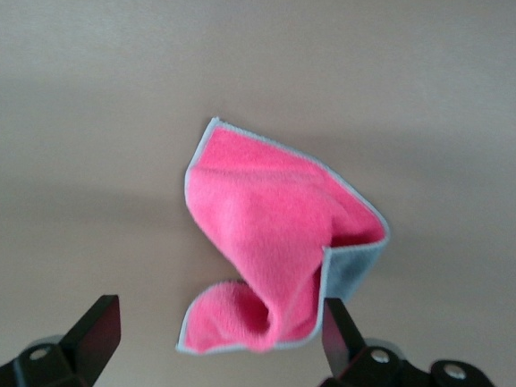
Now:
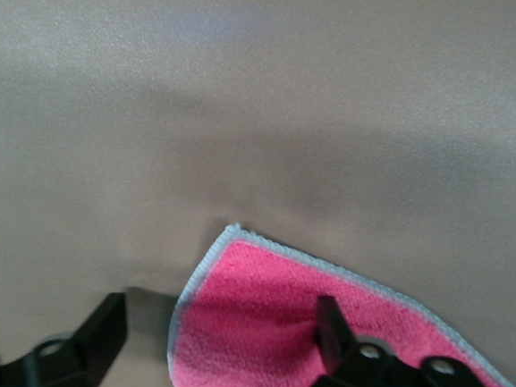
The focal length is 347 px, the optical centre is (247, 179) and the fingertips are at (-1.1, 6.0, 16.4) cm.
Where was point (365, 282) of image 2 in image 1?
[288, 148]
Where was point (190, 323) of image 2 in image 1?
[195, 174]
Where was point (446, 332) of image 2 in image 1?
[332, 174]
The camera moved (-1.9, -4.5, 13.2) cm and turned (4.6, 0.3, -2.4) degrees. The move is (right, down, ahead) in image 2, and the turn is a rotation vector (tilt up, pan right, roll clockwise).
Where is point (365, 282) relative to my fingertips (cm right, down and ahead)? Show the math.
In image 1: (288, 148)
Lens distortion: small
Without the rotation = (288, 148) rotated by (-4.6, -0.3, 2.4) degrees = (287, 178)
Shift in y = 178 - 282 = -104 px
Pixels from centre = 178 - 179 = -1 px
Depth = (focal length * move down - pixels from centre * move ahead) / shift = (347 * (-4.5) - (-1) * 13.2) / (-104) = (-1561.5 - (-13.2)) / (-104) = -1548.3 / (-104) = 14.9 cm
Right of the camera = (x - centre x) * depth / focal length = (365 - 247) * 14.9 / 347 = 5.1 cm
Down from the camera = (y - centre y) * depth / focal length = (282 - 179) * 14.9 / 347 = 4.4 cm
Offset = (right, down, depth) - fingertips = (5.1, 4.4, 14.9) - (-1.1, 6.0, 16.4) = (6.2, -1.6, -1.5) cm
Between the fingers? no
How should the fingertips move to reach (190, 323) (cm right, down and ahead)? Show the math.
In image 1: (195, 174)
Lens distortion: small
Without the rotation = (195, 174) rotated by (-4.6, -0.3, 2.4) degrees = (193, 200)
Shift in y = 200 - 323 = -123 px
Pixels from centre = 200 - 179 = 21 px
Depth = (focal length * move down - pixels from centre * move ahead) / shift = (347 * (-4.5) - 21 * 13.2) / (-123) = (-1561.5 - 277.2) / (-123) = -1838.7 / (-123) = 14.9 cm
Right of the camera = (x - centre x) * depth / focal length = (190 - 247) * 14.9 / 347 = -2.4 cm
Down from the camera = (y - centre y) * depth / focal length = (323 - 179) * 14.9 / 347 = 6.2 cm
Offset = (right, down, depth) - fingertips = (-2.4, 6.2, 14.9) - (-1.1, 6.0, 16.4) = (-1.3, 0.2, -1.5) cm
Between the fingers? yes
